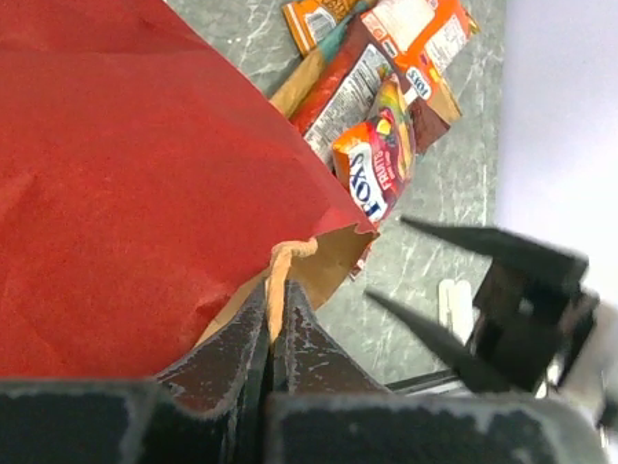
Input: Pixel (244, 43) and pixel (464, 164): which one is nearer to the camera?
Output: Pixel (244, 43).
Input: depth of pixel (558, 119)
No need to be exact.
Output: 847 millimeters.
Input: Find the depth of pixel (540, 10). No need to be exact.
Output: 875 millimeters.
